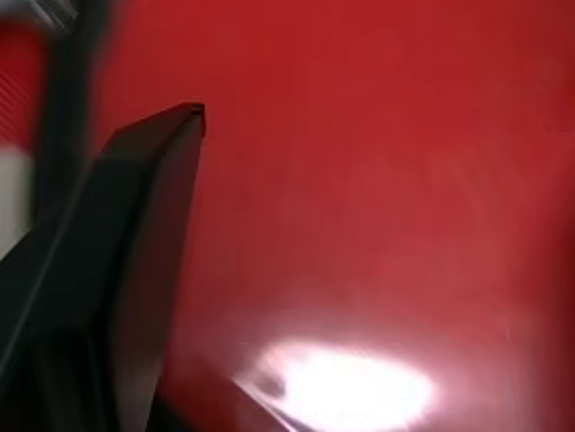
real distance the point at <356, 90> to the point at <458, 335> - 5 cm
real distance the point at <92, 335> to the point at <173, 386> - 8 cm
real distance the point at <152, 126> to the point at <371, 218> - 6 cm
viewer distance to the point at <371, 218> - 17 cm
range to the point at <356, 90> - 17 cm
